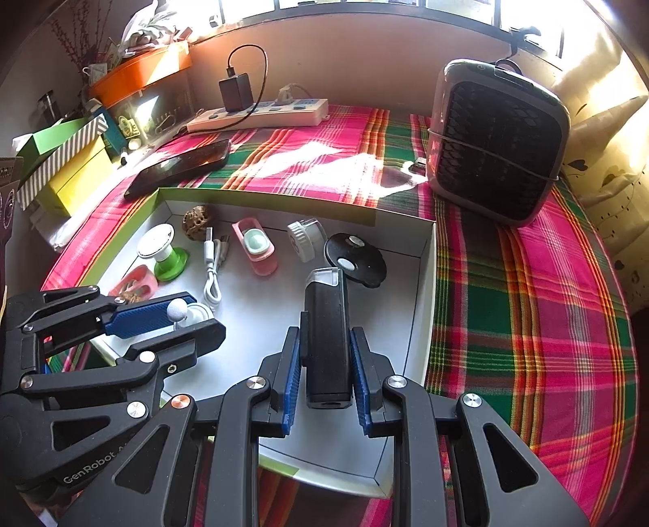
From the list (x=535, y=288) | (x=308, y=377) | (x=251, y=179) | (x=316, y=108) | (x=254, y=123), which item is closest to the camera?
(x=308, y=377)

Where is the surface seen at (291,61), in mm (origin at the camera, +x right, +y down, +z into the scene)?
(-63, -419, 363)

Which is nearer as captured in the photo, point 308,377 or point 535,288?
point 308,377

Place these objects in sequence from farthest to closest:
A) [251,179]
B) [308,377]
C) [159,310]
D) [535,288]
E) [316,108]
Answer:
[316,108]
[251,179]
[535,288]
[159,310]
[308,377]

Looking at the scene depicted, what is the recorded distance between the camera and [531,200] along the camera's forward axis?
0.141m

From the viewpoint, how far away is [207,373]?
0.127 metres

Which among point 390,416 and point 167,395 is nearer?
point 390,416

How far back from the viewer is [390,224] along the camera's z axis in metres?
0.151

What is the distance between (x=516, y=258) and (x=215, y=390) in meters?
0.238

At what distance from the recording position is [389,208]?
200 millimetres

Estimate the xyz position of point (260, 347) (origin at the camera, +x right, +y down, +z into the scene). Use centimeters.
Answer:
(-3.6, 4.3, 13.6)

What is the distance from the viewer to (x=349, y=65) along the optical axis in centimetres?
34.4

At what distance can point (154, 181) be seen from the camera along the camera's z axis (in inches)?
9.94

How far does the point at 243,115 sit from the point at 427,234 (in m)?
0.345

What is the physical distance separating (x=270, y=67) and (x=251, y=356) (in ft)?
1.766

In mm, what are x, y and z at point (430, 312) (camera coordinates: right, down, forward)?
(48, 18, 104)

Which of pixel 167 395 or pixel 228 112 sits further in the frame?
pixel 228 112

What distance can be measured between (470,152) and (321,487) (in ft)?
0.727

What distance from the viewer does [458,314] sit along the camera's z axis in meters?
0.141

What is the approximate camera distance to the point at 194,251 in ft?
0.601

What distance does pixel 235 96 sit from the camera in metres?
0.318

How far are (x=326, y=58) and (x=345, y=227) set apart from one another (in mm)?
416

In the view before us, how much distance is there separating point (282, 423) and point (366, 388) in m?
0.030
